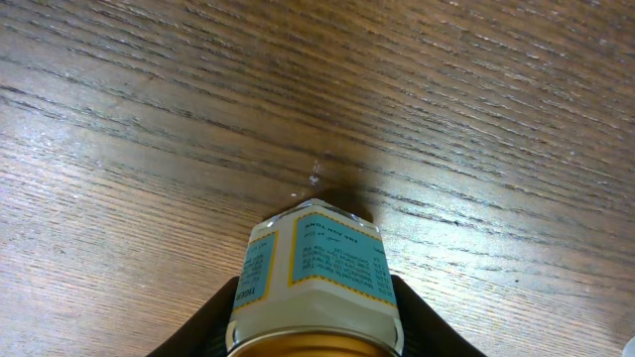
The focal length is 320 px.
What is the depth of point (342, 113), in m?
0.08
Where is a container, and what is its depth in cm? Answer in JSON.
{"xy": [316, 302], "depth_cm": 6.6}
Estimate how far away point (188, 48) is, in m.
0.07
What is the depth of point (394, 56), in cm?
7.6
